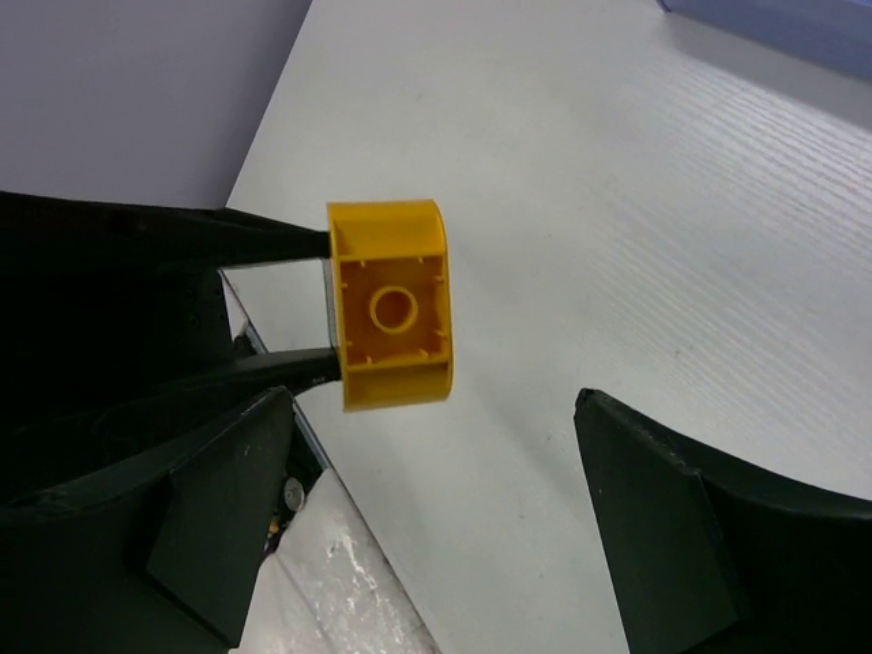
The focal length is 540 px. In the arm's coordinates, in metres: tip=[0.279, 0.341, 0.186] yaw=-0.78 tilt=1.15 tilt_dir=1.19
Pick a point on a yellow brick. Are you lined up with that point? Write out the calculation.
Yellow brick: pixel (393, 304)
Spot straight below the gripper: (455, 399)
Gap right in the image ≈ -0.006 m
Gap up in the image ≈ 0.026 m
Image right, in the arm's axes = (cos(yaw), sin(yaw)) = (cos(-0.78), sin(-0.78)) = (0.711, -0.703)
Image up, in the arm's axes = (-sin(yaw), cos(yaw)) = (0.703, 0.711)
Move = gap right × image right + gap up × image up = -0.006 × (0.711, -0.703) + 0.026 × (0.703, 0.711) = (0.014, 0.023) m
New position = tip + move = (0.279, 0.341) + (0.014, 0.023) = (0.293, 0.364) m
Length of the move = √(0.014² + 0.023²) = 0.027 m
Lined up (within 0.02 m)? 0.027 ≥ 0.02, so no
